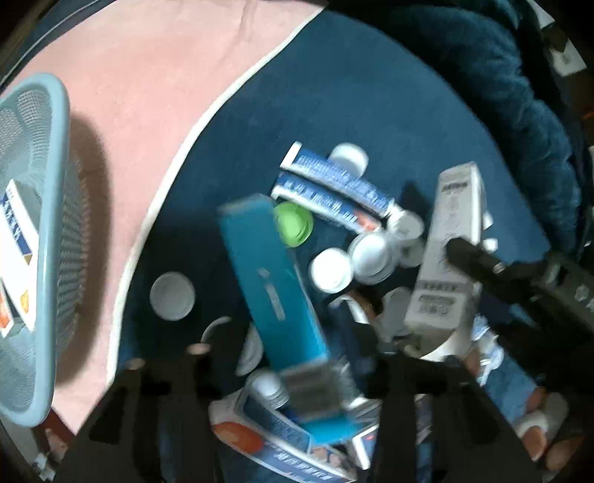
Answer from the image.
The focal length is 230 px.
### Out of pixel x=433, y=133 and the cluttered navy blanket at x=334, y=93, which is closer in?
cluttered navy blanket at x=334, y=93

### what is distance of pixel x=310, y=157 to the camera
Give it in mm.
162

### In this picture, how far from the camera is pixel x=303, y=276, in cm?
15.6

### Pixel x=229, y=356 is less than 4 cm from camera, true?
no

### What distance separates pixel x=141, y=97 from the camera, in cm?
13.1

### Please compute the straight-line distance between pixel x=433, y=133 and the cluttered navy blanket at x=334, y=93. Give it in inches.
5.6

